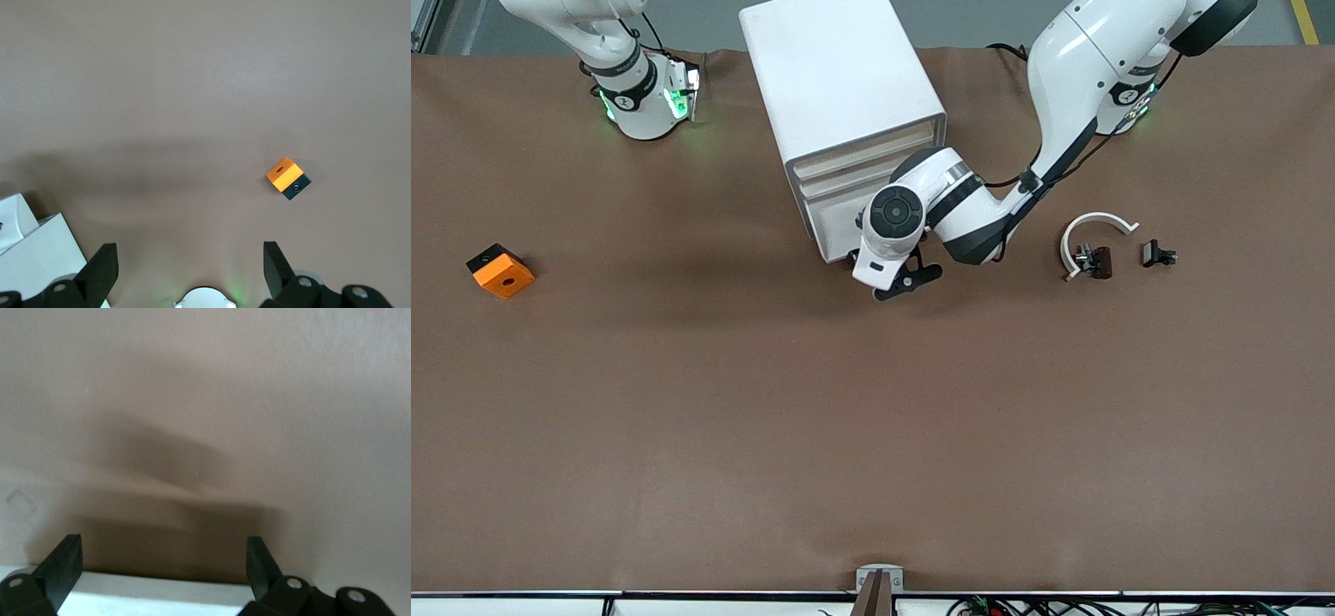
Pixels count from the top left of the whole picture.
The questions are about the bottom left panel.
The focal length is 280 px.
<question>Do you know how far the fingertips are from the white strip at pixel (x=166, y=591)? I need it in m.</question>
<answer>Around 0.106m to the white strip at pixel (x=166, y=591).</answer>
